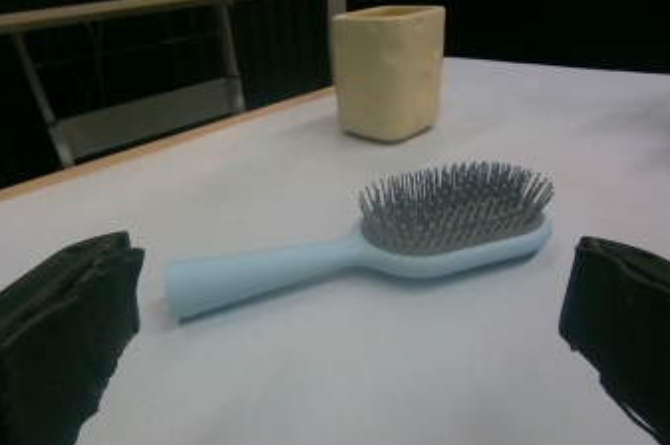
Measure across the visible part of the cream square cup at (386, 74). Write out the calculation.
Physical span ≈ 10.2 cm
Endpoints: (333, 74), (440, 74)
Span in the image = 440 - 333 = 107 px
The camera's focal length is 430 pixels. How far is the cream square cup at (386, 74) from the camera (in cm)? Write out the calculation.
Depth = focal length · physical span / span in the image = 430 · 10.2 / 107 = 41.0 cm
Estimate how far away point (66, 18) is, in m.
1.055
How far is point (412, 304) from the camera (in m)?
0.226
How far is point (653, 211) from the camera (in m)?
0.277
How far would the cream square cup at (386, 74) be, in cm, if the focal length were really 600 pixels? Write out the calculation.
Depth = focal length · physical span / span in the image = 600 · 10.2 / 107 = 57.2 cm
